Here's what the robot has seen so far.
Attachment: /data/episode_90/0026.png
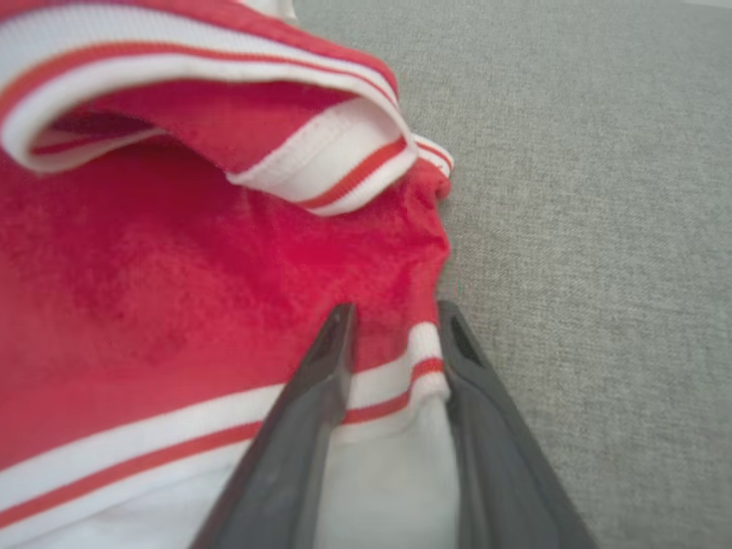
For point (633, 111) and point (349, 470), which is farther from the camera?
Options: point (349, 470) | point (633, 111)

point (633, 111)

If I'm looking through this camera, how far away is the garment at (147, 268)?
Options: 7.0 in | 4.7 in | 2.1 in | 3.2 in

4.7 in

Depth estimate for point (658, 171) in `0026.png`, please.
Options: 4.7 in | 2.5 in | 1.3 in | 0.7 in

4.7 in

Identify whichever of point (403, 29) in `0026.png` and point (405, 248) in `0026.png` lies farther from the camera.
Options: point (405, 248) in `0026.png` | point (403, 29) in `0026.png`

point (403, 29) in `0026.png`

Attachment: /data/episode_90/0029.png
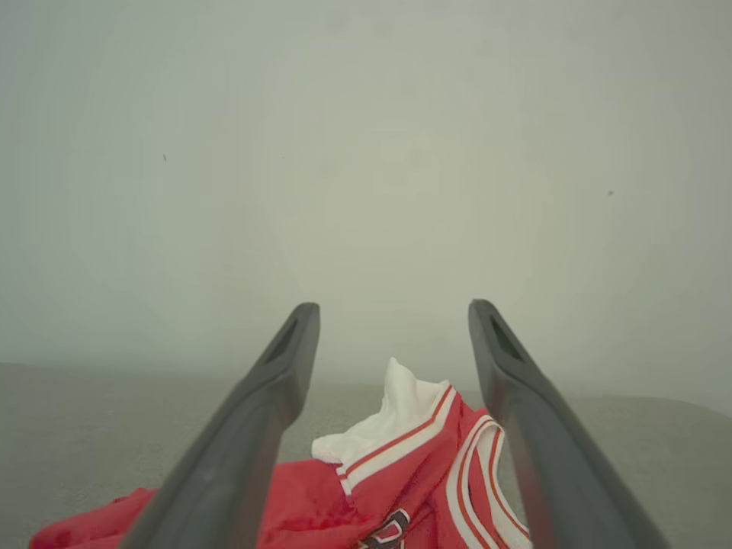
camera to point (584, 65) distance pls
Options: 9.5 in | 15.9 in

15.9 in

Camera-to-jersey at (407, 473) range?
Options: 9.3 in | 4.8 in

9.3 in

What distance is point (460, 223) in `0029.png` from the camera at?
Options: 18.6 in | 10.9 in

18.6 in

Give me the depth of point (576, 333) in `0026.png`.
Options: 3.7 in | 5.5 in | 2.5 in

3.7 in

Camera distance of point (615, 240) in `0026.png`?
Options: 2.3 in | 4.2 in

4.2 in

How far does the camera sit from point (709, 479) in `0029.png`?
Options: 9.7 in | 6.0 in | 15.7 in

9.7 in

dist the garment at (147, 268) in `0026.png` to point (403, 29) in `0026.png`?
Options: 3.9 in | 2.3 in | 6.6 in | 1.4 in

6.6 in

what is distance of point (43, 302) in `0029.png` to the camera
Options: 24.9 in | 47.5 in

24.9 in

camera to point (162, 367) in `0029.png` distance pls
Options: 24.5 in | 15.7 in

24.5 in

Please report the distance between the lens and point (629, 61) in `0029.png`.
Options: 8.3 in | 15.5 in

15.5 in

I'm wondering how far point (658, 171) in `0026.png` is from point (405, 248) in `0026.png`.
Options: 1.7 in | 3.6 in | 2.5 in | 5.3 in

3.6 in

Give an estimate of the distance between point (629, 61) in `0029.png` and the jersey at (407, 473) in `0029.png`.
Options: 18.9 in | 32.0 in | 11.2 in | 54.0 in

18.9 in

